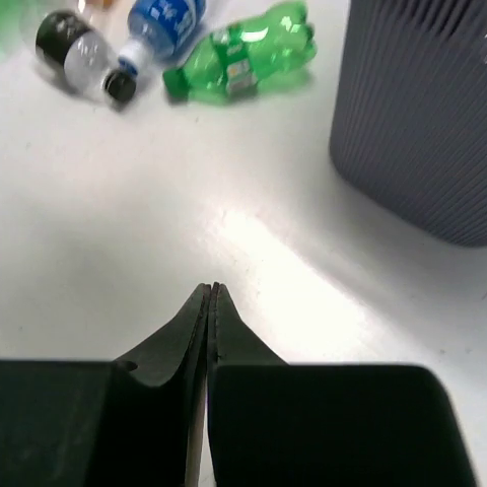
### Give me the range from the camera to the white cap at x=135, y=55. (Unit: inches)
I'd estimate 16.1 inches.

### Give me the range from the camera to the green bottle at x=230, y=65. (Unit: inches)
I'd estimate 15.6 inches.

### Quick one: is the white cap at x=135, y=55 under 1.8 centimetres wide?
No.

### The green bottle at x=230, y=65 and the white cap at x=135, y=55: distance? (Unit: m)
Somewhere around 0.102 metres.

